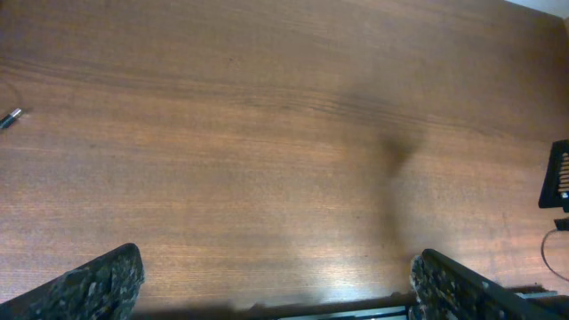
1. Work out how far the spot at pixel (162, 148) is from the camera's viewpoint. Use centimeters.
Approximately 42.3 centimeters.
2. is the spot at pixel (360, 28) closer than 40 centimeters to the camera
No.
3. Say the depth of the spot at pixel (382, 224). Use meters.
Approximately 0.501 meters.
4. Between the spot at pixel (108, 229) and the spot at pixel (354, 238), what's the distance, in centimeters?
Approximately 36.4 centimeters.
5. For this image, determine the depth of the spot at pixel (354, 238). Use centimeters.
Approximately 47.9 centimeters.
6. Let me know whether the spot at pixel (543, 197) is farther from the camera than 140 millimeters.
Yes.
